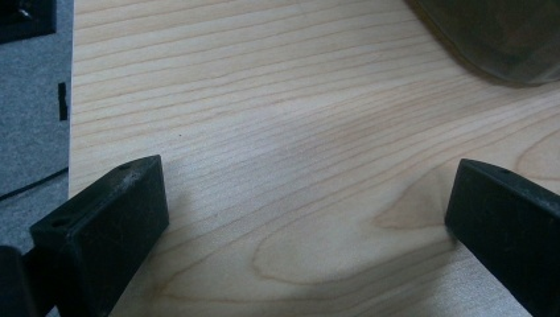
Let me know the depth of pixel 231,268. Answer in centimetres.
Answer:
9.1
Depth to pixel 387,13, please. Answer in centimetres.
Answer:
14.0
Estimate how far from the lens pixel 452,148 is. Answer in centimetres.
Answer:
10.9
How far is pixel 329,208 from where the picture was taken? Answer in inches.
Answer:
3.9
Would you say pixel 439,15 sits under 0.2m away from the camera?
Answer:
yes
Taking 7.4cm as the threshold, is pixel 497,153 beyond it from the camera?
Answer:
yes
